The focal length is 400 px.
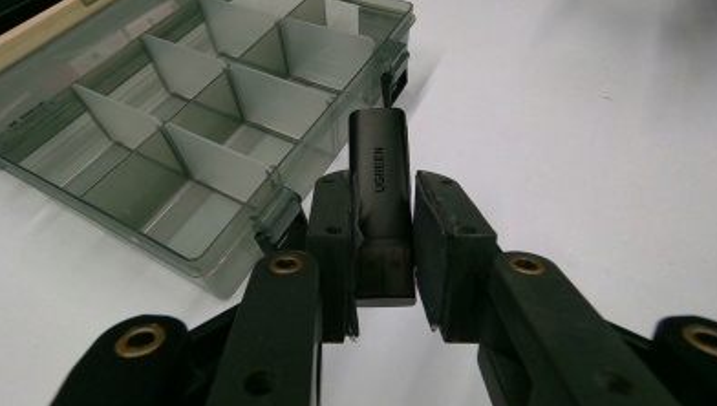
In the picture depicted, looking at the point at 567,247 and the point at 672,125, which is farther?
the point at 672,125

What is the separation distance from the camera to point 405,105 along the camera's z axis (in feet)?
0.81

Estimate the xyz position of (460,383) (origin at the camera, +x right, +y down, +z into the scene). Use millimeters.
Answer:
(39, 70, 154)

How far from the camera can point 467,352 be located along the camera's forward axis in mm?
161

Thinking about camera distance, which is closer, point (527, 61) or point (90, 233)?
point (90, 233)

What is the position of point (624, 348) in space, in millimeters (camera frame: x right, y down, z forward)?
(37, 20, 54)

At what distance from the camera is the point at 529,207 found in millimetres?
201

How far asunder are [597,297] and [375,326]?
0.321 feet

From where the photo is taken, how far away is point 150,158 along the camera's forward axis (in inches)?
7.24

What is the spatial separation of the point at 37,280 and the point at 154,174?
0.07 meters

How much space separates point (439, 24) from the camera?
0.30 m

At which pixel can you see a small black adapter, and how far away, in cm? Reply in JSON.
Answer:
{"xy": [381, 200], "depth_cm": 10.1}

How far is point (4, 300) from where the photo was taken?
7.01 inches

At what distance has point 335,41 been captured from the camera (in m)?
0.22

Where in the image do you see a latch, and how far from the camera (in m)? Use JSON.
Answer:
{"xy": [275, 213], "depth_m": 0.166}

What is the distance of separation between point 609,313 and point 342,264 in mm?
147

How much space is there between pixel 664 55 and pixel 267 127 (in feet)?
0.89

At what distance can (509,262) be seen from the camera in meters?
0.07

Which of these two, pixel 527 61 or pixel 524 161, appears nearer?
pixel 524 161
